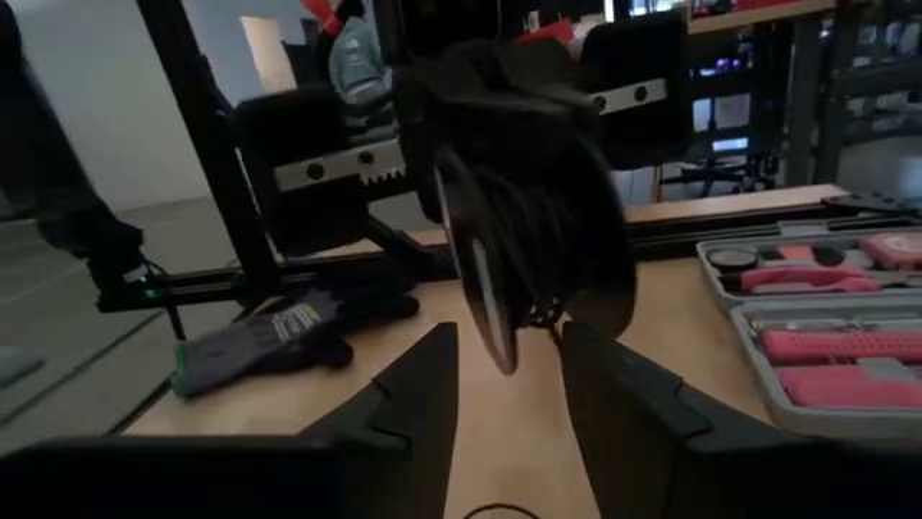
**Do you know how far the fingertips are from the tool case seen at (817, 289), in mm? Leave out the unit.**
384

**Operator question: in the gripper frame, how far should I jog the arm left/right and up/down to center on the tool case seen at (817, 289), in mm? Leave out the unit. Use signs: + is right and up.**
(275, -98)

